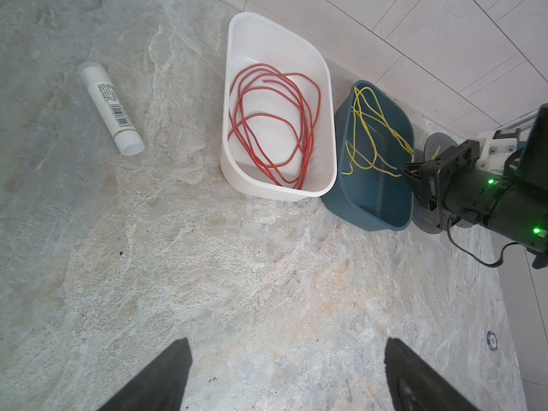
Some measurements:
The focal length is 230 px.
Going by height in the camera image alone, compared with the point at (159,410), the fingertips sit higher.
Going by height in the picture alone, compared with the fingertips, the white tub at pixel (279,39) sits higher.
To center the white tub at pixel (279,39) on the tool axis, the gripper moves 0.007 metres to the left and 0.161 metres up.
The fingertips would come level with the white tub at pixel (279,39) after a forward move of 0.370 metres.
